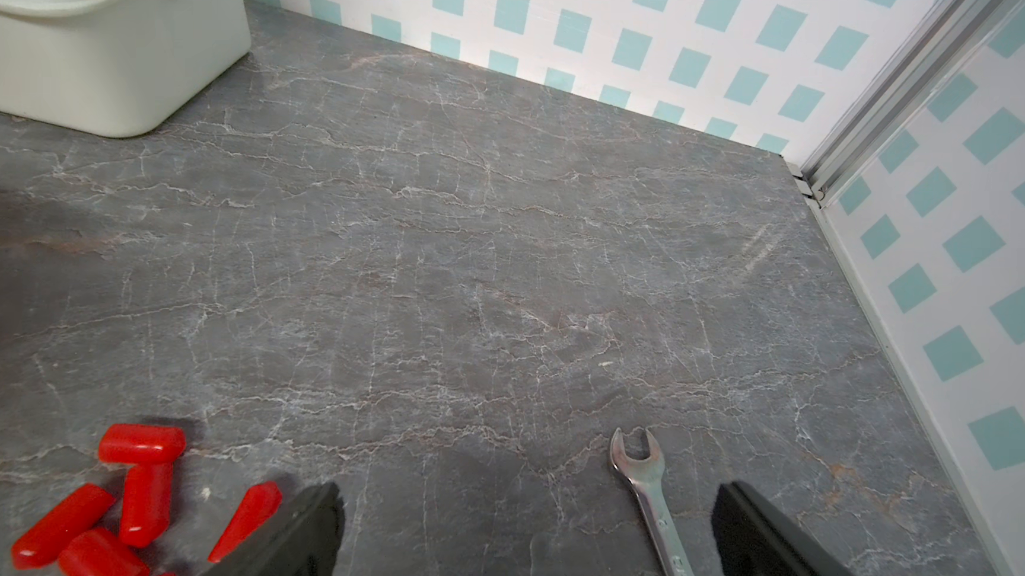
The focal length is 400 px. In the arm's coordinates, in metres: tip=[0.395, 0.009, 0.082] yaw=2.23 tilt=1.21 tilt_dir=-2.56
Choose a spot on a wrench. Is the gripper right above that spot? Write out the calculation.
Wrench: pixel (643, 473)
Spot straight below the gripper: (486, 572)
Gap right in the picture ≈ 0.067 m
Gap up in the picture ≈ 0.038 m
Picture right, in the arm's axes = (cos(yaw), sin(yaw)) = (cos(2.23), sin(2.23)) = (-0.612, 0.790)
Picture up, in the arm's axes = (-sin(yaw), cos(yaw)) = (-0.790, -0.612)
Move = gap right × picture right + gap up × picture up = 0.067 × (-0.612, 0.790) + 0.038 × (-0.790, -0.612) = (-0.071, 0.030) m
Goal = tip + move = (0.395, 0.009) + (-0.071, 0.030) = (0.324, 0.039) m
Distance to move = √((-0.071)² + 0.030²) = 0.077 m
Lined up (within 0.02 m)? 0.077 ≥ 0.02, so no
